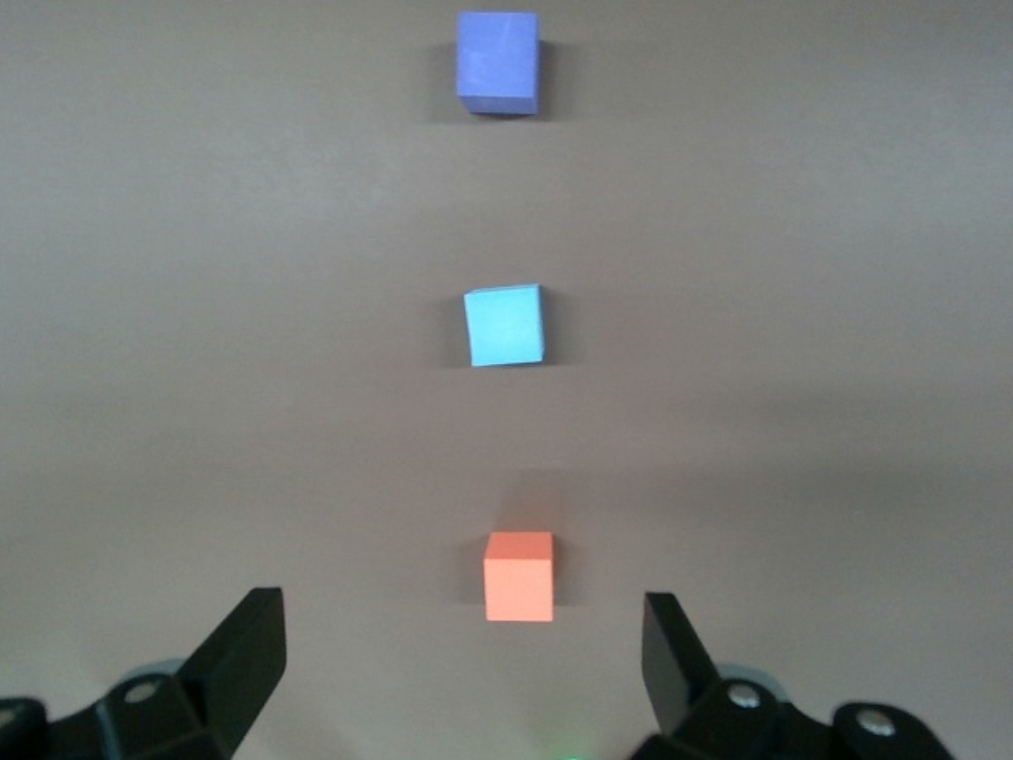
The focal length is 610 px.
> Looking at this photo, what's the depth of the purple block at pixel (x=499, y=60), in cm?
47.0 centimeters
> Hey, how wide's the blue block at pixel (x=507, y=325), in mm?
64 millimeters
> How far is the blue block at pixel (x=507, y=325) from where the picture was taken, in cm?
51.5 centimeters
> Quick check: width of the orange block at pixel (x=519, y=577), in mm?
64 millimeters
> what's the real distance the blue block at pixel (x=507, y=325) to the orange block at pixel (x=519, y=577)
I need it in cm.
23.1 centimeters
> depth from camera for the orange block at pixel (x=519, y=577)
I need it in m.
0.561 meters
